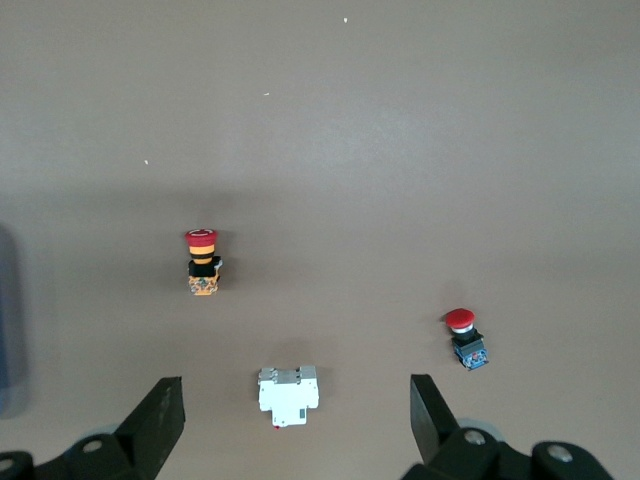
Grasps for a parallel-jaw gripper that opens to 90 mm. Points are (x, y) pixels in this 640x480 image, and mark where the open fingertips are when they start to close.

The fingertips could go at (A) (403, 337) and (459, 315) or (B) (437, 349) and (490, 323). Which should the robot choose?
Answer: B

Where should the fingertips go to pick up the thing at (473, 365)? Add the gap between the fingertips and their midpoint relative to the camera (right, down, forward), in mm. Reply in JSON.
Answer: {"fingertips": [[444, 343], [483, 328]], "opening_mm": 59, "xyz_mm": [200, 133, 542]}

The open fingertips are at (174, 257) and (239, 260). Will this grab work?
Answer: Yes

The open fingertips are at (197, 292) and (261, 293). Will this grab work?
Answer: No

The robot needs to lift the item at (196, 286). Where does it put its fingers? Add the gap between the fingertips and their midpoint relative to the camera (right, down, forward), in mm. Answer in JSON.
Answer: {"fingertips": [[183, 260], [230, 259]], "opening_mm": 59, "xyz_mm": [-145, 23, 488]}

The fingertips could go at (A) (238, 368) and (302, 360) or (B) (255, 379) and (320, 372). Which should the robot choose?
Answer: B

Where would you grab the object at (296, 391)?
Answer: [[255, 395], [321, 392]]

